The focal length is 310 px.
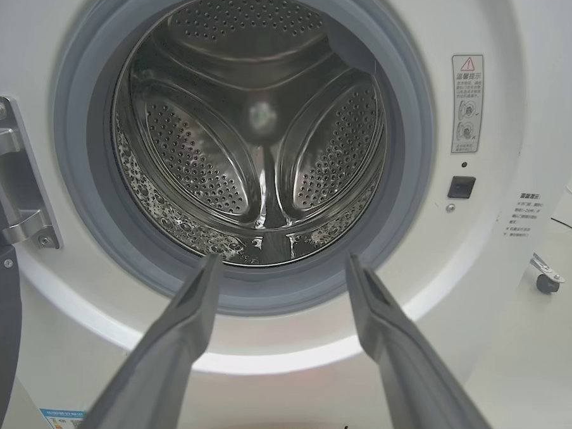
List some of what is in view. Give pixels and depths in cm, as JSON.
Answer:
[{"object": "drum", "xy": [264, 136], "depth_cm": 58.6}]

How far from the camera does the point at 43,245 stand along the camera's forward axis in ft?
0.937

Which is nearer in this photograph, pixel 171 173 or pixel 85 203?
pixel 85 203

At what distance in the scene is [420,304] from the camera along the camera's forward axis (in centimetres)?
32.4

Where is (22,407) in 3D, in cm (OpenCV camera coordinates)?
(-37.4, 27.2, 40.8)

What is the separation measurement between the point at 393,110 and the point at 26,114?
0.291 m

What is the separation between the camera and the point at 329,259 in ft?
1.057

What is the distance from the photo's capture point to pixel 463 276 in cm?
30.6

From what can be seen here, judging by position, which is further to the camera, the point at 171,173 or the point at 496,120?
the point at 171,173

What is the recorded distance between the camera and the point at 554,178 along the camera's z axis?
0.850 feet

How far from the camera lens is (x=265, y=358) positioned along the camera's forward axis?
0.363 m

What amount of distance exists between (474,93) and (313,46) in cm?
34.7

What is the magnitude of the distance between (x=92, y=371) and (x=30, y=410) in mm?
165

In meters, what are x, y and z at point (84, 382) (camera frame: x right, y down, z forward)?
(-0.249, 0.207, 0.364)

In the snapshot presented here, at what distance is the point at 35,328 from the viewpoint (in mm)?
319

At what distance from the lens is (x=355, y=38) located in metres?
0.247

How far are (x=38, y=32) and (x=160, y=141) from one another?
0.382m

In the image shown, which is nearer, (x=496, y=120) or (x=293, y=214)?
(x=496, y=120)
